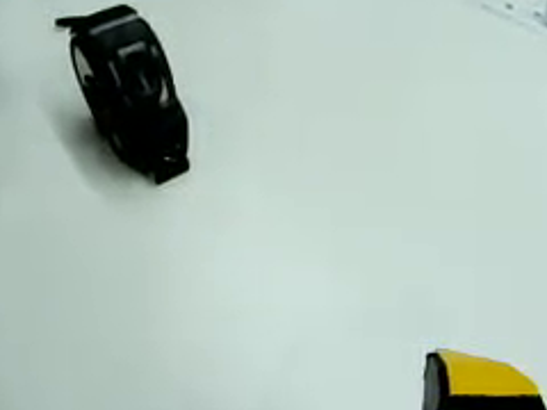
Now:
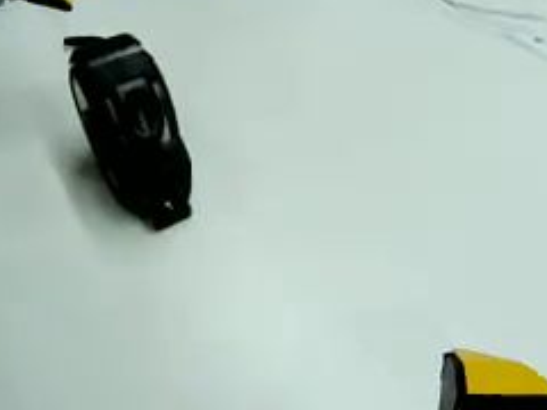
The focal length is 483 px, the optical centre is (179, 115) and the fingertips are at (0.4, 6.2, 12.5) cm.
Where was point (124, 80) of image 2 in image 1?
[124, 45]
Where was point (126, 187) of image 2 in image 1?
[129, 145]
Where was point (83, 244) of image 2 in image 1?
[86, 203]
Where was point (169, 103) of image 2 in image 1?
[166, 64]
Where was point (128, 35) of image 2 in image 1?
[125, 5]
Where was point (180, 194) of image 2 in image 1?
[178, 150]
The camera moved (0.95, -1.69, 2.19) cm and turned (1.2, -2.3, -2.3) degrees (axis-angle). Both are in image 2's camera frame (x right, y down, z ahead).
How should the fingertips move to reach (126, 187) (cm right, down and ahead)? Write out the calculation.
In image 1: (129, 145)
Lens distortion: small
Corrected for the turn = (129, 145) rotated by (-1.2, 2.3, 2.3) degrees = (147, 153)
Shift in y = 153 - 187 = -34 px
Pixels from centre = 153 - 115 = 38 px
Depth = (focal length * move down - pixels from centre * move ahead) / shift = (483 * (-1.69) - 38 * 2.19) / (-34) = (-816.27 - 83.22) / (-34) = -899.49 / (-34) = 26.5 cm
Right of the camera = (x - centre x) * depth / focal length = (126 - 179) * 26.5 / 483 = -2.9 cm
Down from the camera = (y - centre y) * depth / focal length = (187 - 115) * 26.5 / 483 = 4.0 cm
From the fingertips = (right, down, depth) - fingertips = (-2.9, 4.0, 26.5) - (0.4, 6.2, 12.5) = (-3.3, -2.2, 14.0) cm
If I closed now, would that point be between the fingertips? no
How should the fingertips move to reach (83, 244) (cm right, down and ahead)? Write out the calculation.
In image 1: (86, 203)
Lens distortion: too large to triangulate
Depth by eye: about 25.6 cm
Right of the camera: about -5.3 cm
Down from the camera: about 7.1 cm
From the fingertips = (right, down, depth) - fingertips = (-5.3, 7.1, 25.6) - (0.4, 6.2, 12.5) = (-5.7, 0.9, 13.1) cm
If I closed now, would that point be between the fingertips? no
